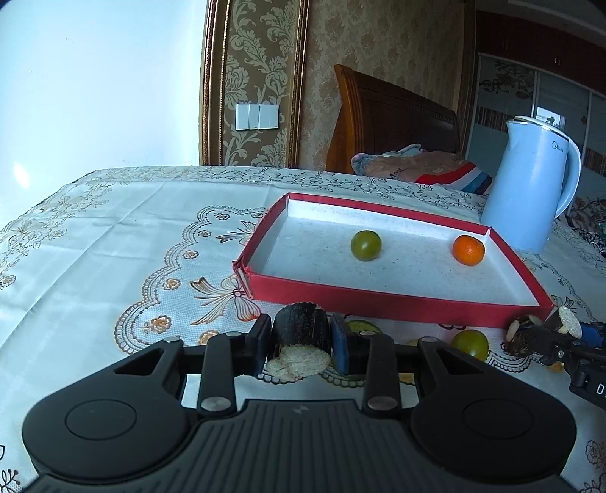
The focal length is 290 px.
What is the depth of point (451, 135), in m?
2.110
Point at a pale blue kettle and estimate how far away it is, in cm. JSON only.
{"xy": [527, 195], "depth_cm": 35.7}
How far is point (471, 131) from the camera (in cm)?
283.2
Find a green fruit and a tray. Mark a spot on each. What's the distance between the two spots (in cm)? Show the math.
Green fruit: pixel (364, 242), depth ≈ 29.6 cm
Tray: pixel (297, 255), depth ≈ 30.5 cm
Offset across the image ≈ 7.3 cm
Depth offset = 30.5 - 29.6 = 0.9 cm
Total distance = √(offset across the image² + depth offset²) = √(7.3² + 0.9²) = 7.4 cm
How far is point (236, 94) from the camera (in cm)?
78.7
